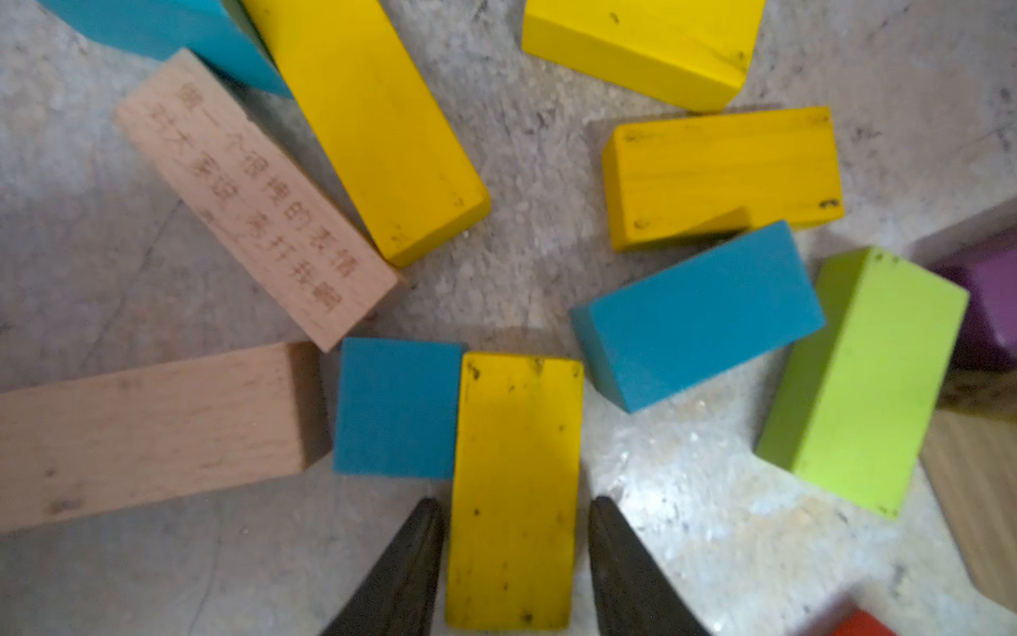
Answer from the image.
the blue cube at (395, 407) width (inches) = 1
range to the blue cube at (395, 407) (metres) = 0.08
